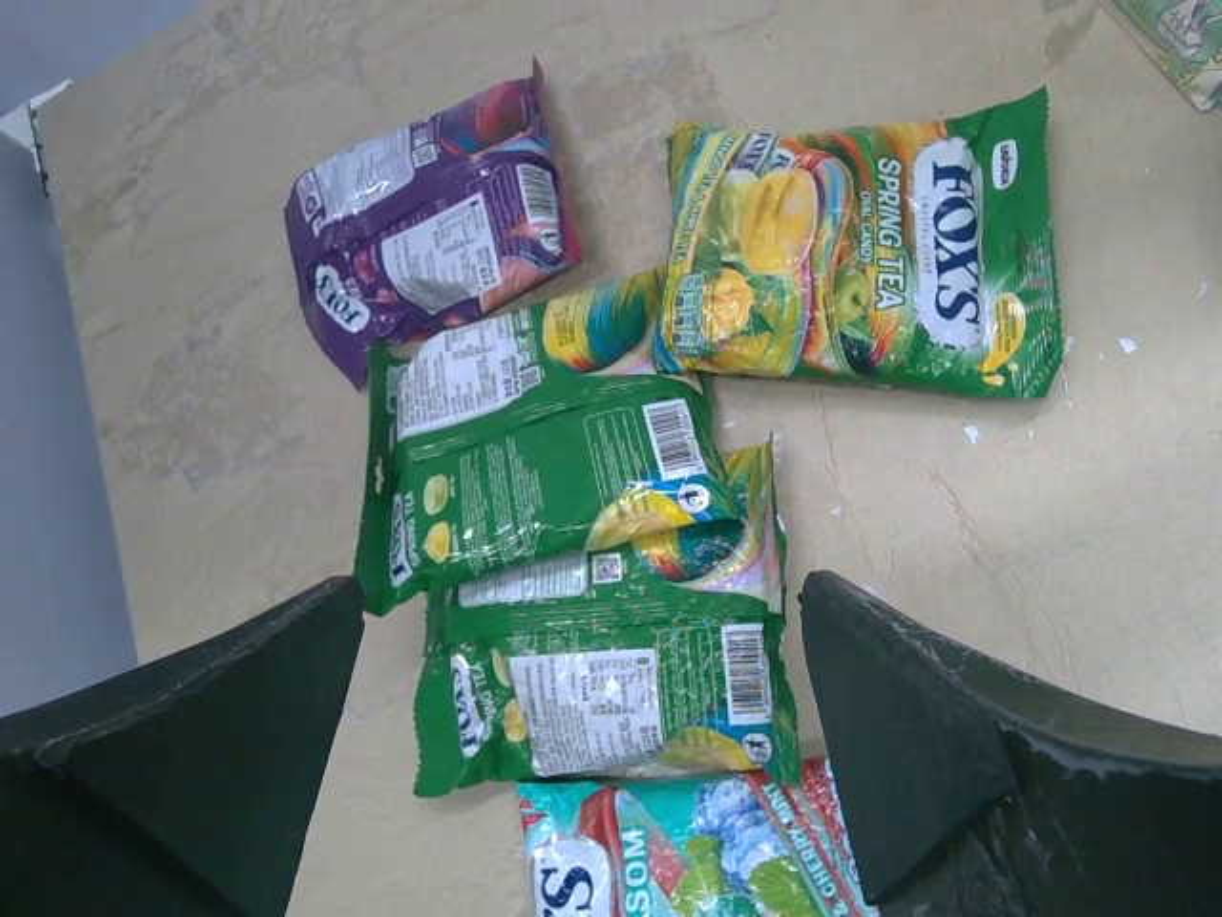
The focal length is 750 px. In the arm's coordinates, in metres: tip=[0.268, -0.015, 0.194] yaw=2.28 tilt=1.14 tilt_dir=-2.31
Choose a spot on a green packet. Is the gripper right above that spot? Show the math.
Green packet: pixel (625, 660)
Where the gripper would land: (694, 636)
Offset right in the picture ≈ -0.027 m
Offset up in the picture ≈ -0.008 m
Picture right, in the arm's axes = (cos(yaw), sin(yaw)) = (cos(2.28), sin(2.28)) = (-0.651, 0.759)
Picture up, in the arm's axes = (-sin(yaw), cos(yaw)) = (-0.759, -0.651)
Move = offset right × picture right + offset up × picture up = -0.027 × (-0.651, 0.759) + (-0.008) × (-0.759, -0.651) = (0.024, -0.015) m
New position = tip + move = (0.268, -0.015) + (0.024, -0.015) = (0.292, -0.030) m
Distance to move = √(0.024² + (-0.015)²) = 0.028 m
Lined up (within 0.02 m)? 0.028 ≥ 0.02, so no
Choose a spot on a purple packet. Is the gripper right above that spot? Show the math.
Purple packet: pixel (434, 220)
Where the gripper would land: (694, 636)
Offset right in the picture ≈ -0.122 m
Offset up in the picture ≈ 0.201 m
Picture right, in the arm's axes = (cos(yaw), sin(yaw)) = (cos(2.28), sin(2.28)) = (-0.651, 0.759)
Picture up, in the arm's axes = (-sin(yaw), cos(yaw)) = (-0.759, -0.651)
Move = offset right × picture right + offset up × picture up = -0.122 × (-0.651, 0.759) + 0.201 × (-0.759, -0.651) = (-0.073, -0.223) m
New position = tip + move = (0.268, -0.015) + (-0.073, -0.223) = (0.195, -0.238) m
Distance to move = √((-0.073)² + (-0.223)²) = 0.235 m
Lined up (within 0.02 m)? 0.235 ≥ 0.02, so no
